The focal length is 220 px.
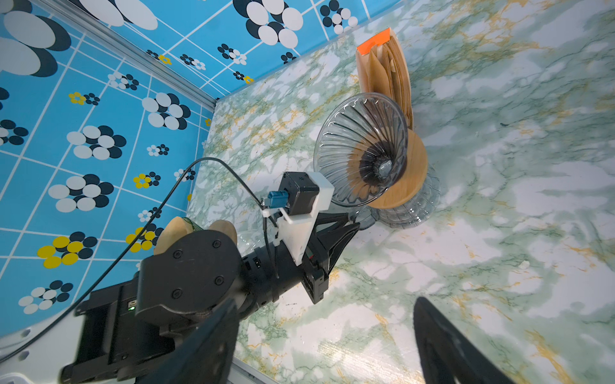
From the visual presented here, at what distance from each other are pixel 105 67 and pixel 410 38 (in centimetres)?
87.1

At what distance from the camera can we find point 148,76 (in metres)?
0.740

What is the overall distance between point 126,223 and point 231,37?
0.626 meters

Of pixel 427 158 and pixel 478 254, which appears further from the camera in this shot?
pixel 478 254

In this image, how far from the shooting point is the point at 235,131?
707 millimetres

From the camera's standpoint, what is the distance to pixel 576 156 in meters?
0.247

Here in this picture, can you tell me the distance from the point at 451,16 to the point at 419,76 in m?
0.115

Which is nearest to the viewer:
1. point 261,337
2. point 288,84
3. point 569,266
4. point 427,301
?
point 427,301

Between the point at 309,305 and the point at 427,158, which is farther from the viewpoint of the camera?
the point at 309,305

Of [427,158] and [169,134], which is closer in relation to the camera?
[427,158]

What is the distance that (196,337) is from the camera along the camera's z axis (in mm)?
67

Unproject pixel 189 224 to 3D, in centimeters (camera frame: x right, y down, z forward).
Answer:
(-20.8, 5.5, 32.8)

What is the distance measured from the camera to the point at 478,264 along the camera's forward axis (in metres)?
0.270

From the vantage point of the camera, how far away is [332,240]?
25.5cm

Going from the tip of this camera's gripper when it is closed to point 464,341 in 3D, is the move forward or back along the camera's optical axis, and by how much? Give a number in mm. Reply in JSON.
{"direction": "back", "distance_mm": 26}

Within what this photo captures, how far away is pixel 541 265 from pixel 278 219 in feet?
0.971

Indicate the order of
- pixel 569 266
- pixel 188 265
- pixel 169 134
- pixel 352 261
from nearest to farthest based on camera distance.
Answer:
pixel 188 265 → pixel 569 266 → pixel 352 261 → pixel 169 134

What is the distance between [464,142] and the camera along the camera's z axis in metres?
0.317

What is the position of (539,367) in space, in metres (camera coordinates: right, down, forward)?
(0.219, 0.175, 0.219)

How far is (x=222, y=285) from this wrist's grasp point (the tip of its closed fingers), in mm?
98

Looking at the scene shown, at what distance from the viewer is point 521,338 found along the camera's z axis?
0.761 feet

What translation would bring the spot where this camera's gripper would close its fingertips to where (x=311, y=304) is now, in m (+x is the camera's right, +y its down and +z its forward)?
(-0.024, 0.146, 0.288)

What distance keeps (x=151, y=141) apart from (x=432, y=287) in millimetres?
911

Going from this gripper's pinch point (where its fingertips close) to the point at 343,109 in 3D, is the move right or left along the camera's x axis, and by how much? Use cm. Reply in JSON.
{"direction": "right", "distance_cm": 2.1}

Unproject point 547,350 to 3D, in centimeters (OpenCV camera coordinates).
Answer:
(22.8, 15.9, 22.0)

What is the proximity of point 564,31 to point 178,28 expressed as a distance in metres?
0.853

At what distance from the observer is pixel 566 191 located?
0.244m
